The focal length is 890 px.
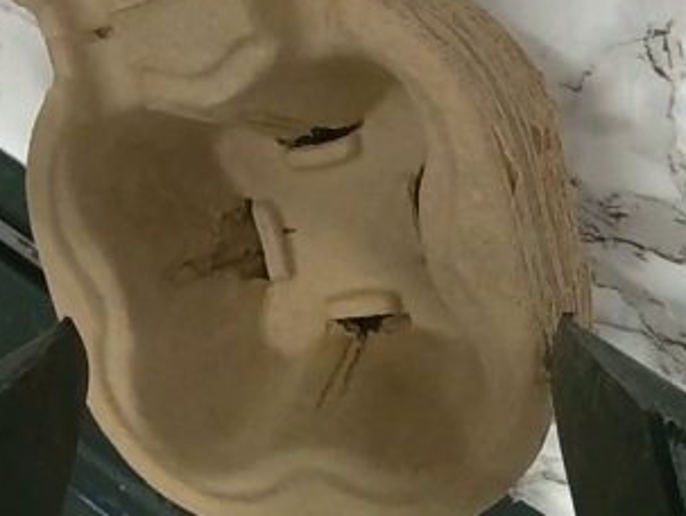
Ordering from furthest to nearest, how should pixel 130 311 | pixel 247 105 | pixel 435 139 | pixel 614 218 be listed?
pixel 614 218, pixel 130 311, pixel 247 105, pixel 435 139

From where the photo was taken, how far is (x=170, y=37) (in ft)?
0.529

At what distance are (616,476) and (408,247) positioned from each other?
9.1cm

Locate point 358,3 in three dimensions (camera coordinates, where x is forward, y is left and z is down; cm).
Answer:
(14.7, -0.3, -4.2)

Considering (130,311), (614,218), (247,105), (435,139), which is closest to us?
(435,139)

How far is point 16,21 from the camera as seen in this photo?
0.898 feet

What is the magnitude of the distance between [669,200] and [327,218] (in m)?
0.082

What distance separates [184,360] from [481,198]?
0.086m

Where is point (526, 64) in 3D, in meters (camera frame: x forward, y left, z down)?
(0.179, -0.037, -0.039)

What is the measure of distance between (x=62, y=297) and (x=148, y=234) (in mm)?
23

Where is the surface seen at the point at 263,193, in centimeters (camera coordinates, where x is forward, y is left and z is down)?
(20.6, 1.8, -1.5)

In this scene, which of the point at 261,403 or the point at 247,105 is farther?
the point at 261,403

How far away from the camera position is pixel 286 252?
0.210 meters

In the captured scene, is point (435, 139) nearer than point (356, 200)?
Yes

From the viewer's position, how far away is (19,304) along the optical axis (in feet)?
1.008

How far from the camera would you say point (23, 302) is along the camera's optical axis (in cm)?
30.6

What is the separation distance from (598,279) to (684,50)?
0.059 m

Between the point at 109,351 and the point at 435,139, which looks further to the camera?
the point at 109,351

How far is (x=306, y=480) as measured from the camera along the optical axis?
0.584 ft

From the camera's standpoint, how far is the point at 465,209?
5.74 inches

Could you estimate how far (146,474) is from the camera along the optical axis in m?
0.193

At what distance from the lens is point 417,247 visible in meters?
0.195

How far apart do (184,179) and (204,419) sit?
0.174 ft
